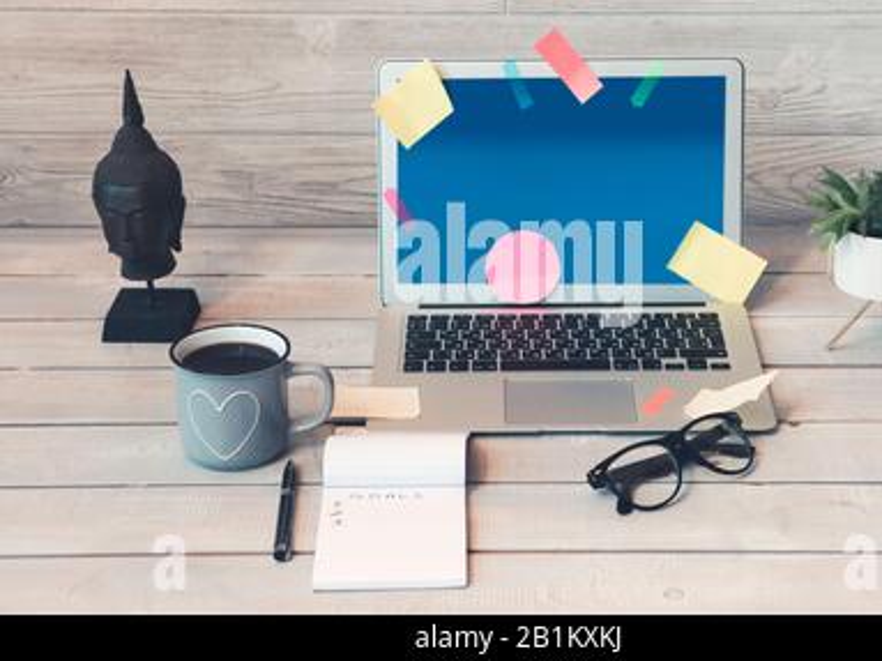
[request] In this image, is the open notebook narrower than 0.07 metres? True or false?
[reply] false
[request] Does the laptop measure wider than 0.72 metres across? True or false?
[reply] false
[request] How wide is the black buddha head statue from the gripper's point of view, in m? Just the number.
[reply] 0.08
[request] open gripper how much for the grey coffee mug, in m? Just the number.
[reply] 0.12
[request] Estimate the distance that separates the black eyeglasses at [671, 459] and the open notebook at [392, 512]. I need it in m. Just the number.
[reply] 0.22
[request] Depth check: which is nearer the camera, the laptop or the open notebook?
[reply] open notebook
